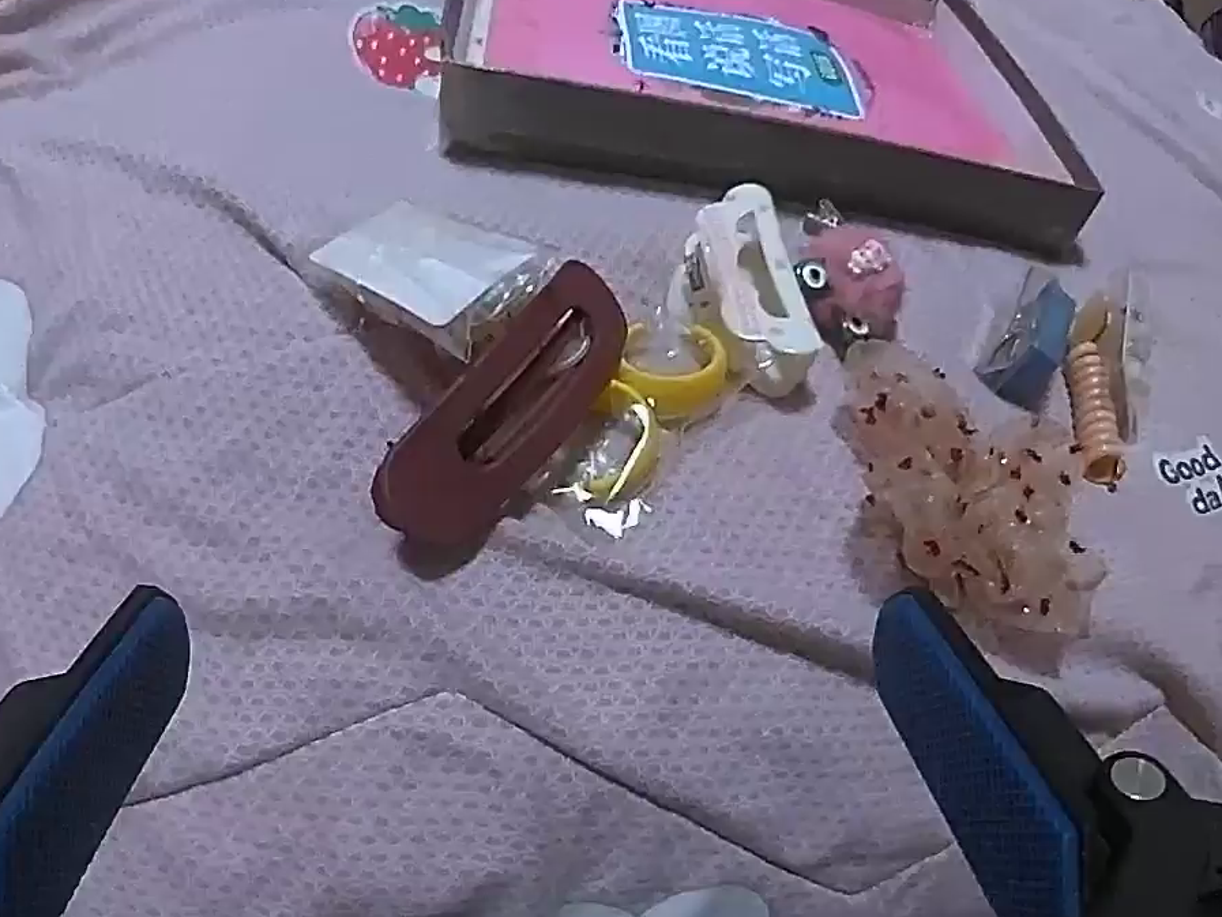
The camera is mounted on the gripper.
Query: depth of the shallow brown box at (744,162)
A rough figure will do.
Result: 12 in.
Query: would the brown hair clip at (507,408) be more than 0.6 in across
Result: Yes.
Query: which one is more distant the purple quilt at (200,156) or the sheer dotted scrunchie at (977,510)
Result: The purple quilt.
Query: Which is further off, the brown hair clip at (507,408) or the small blue box at (1031,346)?
Result: The small blue box.
